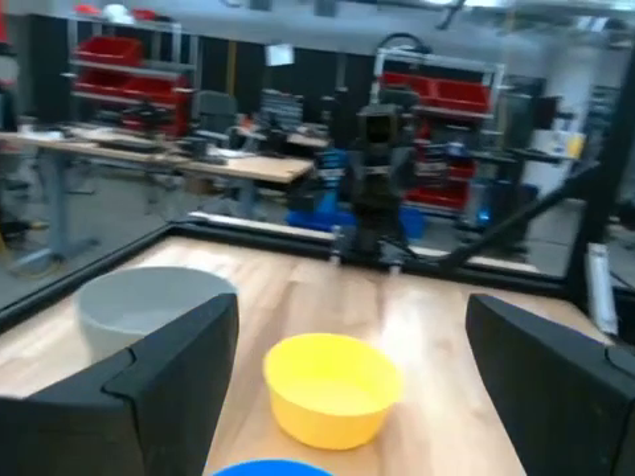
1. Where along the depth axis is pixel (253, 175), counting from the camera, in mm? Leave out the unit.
2074
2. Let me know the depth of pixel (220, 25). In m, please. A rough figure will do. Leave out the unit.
4.07
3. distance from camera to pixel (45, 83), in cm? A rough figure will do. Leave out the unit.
397
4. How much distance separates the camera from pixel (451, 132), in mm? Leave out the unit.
3800
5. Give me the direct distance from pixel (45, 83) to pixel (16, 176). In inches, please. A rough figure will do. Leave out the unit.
56
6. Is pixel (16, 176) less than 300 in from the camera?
yes
